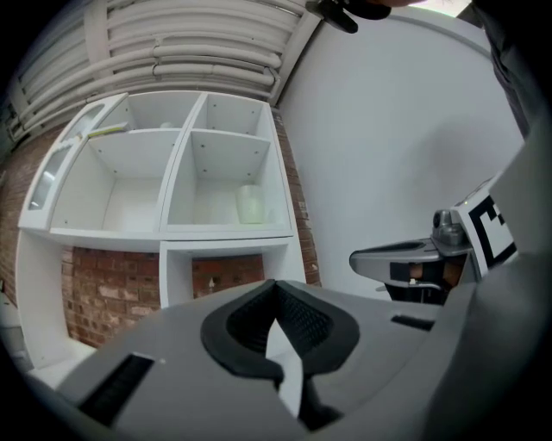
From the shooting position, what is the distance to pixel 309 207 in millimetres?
757

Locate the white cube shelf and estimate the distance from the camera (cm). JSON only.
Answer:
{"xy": [227, 230], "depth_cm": 25.0}

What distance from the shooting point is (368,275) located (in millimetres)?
126

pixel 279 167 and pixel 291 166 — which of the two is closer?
pixel 279 167

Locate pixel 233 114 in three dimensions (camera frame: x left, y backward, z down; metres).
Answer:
(0.205, -0.505, -0.505)

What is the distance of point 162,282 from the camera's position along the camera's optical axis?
17.4 centimetres

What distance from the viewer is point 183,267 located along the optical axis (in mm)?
291

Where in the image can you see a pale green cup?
[251,204]

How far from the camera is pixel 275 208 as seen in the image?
0.364 meters

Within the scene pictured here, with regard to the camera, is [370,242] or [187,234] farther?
[370,242]

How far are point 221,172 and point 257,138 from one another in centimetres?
21.4

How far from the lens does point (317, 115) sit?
25.53 inches

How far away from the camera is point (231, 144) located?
1.230ft

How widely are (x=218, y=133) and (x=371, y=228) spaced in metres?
0.613

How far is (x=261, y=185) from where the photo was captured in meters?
0.478

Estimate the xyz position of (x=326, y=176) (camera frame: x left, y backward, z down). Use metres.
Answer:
(-0.258, -0.629, -0.224)

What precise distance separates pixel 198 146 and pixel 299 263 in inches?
17.99

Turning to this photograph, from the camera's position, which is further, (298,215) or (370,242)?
(298,215)

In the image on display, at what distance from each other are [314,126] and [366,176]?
1.628 feet
